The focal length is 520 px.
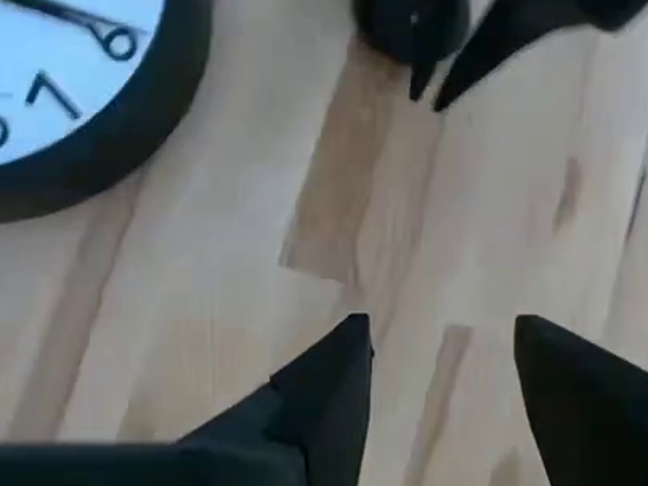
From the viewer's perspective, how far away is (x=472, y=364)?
262 millimetres

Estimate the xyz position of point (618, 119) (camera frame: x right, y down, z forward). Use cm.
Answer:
(17.4, -7.4, 28.6)

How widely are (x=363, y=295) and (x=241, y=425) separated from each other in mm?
201

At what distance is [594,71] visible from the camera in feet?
0.944

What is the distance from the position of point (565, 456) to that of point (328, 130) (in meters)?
0.216

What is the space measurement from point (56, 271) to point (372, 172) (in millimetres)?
153

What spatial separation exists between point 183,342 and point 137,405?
0.033 metres

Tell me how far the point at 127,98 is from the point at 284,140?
7.3 cm

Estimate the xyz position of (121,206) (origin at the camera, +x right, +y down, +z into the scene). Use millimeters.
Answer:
(-92, -17, 256)

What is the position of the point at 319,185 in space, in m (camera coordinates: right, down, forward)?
(-0.001, -0.029, 0.266)

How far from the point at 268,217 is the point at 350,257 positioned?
0.147 ft

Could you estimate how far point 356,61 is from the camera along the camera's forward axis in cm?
27.5

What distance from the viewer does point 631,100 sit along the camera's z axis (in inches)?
11.34

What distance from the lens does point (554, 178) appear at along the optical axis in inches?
10.96

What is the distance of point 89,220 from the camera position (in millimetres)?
254

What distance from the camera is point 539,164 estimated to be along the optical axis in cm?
27.9

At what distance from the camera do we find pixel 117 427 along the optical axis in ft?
0.801

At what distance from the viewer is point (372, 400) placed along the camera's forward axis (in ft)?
0.840
